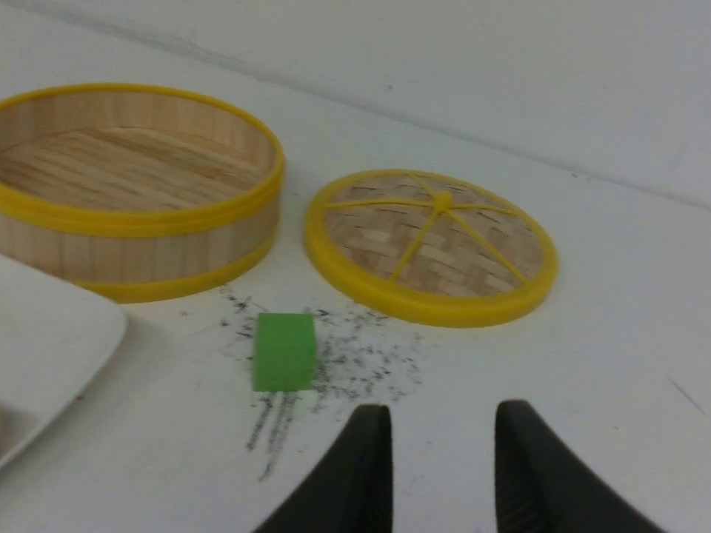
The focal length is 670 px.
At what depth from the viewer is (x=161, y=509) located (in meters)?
0.337

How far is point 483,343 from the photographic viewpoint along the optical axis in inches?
18.94

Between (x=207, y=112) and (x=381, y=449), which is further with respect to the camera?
(x=207, y=112)

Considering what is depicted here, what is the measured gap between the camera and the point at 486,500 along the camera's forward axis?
366 millimetres

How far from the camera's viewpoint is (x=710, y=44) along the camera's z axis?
0.661 metres

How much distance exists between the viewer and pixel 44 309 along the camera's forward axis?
43.0 cm

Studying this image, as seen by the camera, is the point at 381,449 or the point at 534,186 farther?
the point at 534,186

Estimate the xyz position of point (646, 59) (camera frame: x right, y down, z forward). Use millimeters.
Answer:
(306, -218, 689)

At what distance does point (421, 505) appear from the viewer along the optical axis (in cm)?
35.8

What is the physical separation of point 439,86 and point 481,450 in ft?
1.643

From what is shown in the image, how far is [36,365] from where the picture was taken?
1.304ft

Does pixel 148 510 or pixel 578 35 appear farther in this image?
pixel 578 35

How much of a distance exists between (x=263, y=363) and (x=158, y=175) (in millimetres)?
223

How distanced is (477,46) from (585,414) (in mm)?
463

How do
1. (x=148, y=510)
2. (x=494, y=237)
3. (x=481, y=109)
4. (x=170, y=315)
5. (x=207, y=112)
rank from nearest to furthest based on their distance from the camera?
(x=148, y=510), (x=170, y=315), (x=494, y=237), (x=207, y=112), (x=481, y=109)

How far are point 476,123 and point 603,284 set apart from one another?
0.292 metres

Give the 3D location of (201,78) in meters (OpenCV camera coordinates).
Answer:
(-0.180, -0.220, 0.816)

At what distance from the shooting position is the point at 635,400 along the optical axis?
452 mm

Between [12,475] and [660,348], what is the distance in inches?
17.20

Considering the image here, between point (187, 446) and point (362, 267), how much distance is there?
191mm

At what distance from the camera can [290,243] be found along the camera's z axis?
0.552 m

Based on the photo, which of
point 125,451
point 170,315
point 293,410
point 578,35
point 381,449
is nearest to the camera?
point 381,449

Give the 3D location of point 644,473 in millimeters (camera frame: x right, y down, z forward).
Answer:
(177, 127, 398)
